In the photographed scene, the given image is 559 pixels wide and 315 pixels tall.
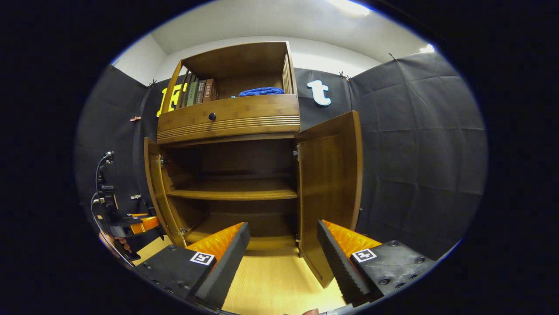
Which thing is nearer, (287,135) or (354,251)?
(354,251)

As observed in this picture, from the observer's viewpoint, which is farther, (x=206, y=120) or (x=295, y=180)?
(x=295, y=180)

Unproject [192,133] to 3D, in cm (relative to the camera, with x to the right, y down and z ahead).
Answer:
(-28.8, -10.1, 38.5)

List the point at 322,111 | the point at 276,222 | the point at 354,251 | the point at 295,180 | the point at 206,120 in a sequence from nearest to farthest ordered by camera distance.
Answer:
the point at 354,251 < the point at 206,120 < the point at 295,180 < the point at 276,222 < the point at 322,111

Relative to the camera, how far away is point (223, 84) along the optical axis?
73.5 cm

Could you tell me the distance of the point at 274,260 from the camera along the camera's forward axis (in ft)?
1.65

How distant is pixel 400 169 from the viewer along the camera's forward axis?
2.108 ft

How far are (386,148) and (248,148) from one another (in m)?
0.91

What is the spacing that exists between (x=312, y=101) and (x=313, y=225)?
100.5 centimetres

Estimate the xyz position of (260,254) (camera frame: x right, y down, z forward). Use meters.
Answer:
(-0.102, 0.536, 0.552)

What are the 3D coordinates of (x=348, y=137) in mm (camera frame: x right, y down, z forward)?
(99, -39, 184)

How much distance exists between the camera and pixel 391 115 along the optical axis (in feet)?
2.20

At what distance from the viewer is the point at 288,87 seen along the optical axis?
0.55m

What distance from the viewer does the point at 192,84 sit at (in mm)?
558

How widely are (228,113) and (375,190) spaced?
3.491 feet

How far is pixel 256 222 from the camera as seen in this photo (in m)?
0.74

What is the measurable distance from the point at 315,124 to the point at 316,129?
2.587ft

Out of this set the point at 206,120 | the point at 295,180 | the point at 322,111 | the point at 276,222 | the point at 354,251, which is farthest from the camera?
the point at 322,111

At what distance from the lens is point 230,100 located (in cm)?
39.6

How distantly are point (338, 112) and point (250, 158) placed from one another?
0.83 metres

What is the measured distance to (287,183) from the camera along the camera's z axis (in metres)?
0.63

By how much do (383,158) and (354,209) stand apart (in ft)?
2.85

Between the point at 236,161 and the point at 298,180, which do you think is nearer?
the point at 298,180
